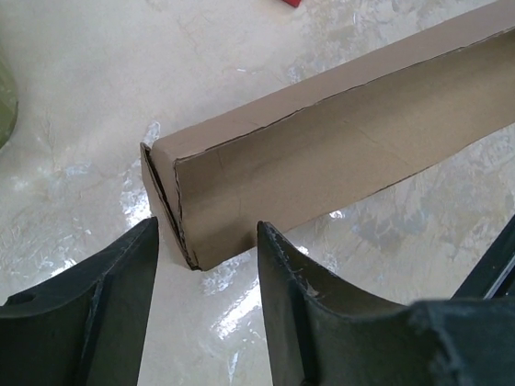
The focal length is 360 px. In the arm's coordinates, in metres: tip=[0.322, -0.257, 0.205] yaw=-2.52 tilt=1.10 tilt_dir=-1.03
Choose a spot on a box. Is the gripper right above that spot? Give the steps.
Box: pixel (309, 149)
Going straight down, the gripper lands at: (183, 245)
Gap right in the image: about 0.053 m
Gap up in the image: about 0.042 m
Image right, in the arm's axes = (cos(yaw), sin(yaw)) = (cos(-2.52), sin(-2.52)) = (-0.813, -0.582)
Image up, in the arm's axes = (-sin(yaw), cos(yaw)) = (0.582, -0.813)
Move = gap right * image right + gap up * image up = 0.053 * (-0.813, -0.582) + 0.042 * (0.582, -0.813) = (-0.019, -0.065) m
Goal = tip + move = (0.322, -0.257) + (-0.019, -0.065) = (0.303, -0.322) m
Distance to move = sqrt((-0.019)^2 + (-0.065)^2) = 0.068 m
Lined up (within 0.02 m)? 0.068 >= 0.02, so no
